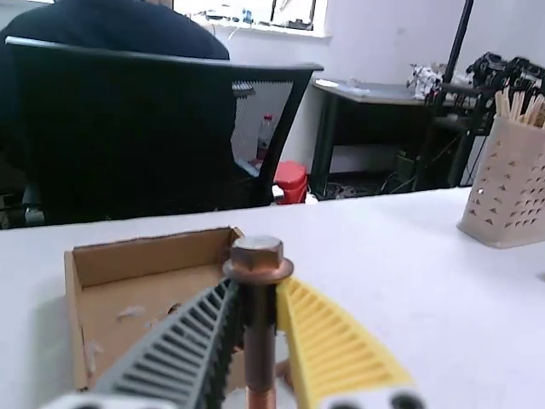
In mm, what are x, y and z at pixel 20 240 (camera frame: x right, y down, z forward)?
(-280, 39, 429)

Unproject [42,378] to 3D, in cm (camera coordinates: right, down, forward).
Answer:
(-16.0, 12.0, 26.7)

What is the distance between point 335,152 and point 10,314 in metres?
2.451

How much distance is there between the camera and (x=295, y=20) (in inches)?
99.91

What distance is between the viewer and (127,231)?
47.0 centimetres

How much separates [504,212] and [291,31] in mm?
2269

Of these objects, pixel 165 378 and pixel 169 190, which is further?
pixel 169 190

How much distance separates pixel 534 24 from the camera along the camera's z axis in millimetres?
2495

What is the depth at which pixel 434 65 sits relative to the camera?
2.639m

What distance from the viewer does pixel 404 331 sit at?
0.352m

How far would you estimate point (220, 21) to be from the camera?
92.78 inches

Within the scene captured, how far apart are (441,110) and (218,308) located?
2.293 m

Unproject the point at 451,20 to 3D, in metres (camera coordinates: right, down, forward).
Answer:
(1.265, -1.307, 2.725)

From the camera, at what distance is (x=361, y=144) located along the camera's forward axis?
102.66 inches

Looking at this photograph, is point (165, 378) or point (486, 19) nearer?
point (165, 378)

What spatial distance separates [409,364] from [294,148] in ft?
7.831

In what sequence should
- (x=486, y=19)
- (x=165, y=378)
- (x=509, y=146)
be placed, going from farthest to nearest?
1. (x=486, y=19)
2. (x=509, y=146)
3. (x=165, y=378)

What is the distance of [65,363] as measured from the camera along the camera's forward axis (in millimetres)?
282

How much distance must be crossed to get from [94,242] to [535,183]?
21.49 inches

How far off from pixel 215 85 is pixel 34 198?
0.420 m

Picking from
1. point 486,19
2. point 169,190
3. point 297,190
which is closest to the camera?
point 169,190

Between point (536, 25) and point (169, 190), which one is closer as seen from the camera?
point (169, 190)

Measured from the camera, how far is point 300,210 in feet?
1.907
